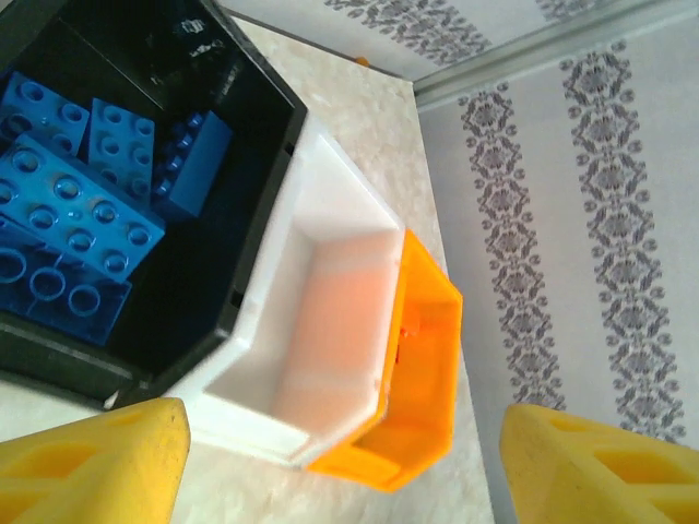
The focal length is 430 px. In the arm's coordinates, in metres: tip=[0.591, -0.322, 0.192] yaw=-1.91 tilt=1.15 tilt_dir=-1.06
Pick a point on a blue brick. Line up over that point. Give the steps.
Blue brick: at (51, 193)
Going straight down, the gripper lands at: (27, 405)
Offset right in the picture ≈ -0.022 m, ignoring height (the point only appears right of the landing spot because of the viewpoint)
Offset up in the picture ≈ 0.081 m
Picture right, in the arm's axes = (cos(yaw), sin(yaw)) = (cos(-1.91), sin(-1.91)) = (-0.333, -0.943)
Picture up, in the arm's axes = (-sin(yaw), cos(yaw)) = (0.943, -0.333)
Move = offset right × picture right + offset up × picture up = -0.022 × (-0.333, -0.943) + 0.081 × (0.943, -0.333) = (0.084, -0.006) m
Goal = tip + move = (0.591, -0.322) + (0.084, -0.006) = (0.675, -0.328) m
Length of the move = √(0.084² + (-0.006)²) = 0.084 m
Already lined up (within 0.02 m)? 0.084 ≥ 0.02, so no
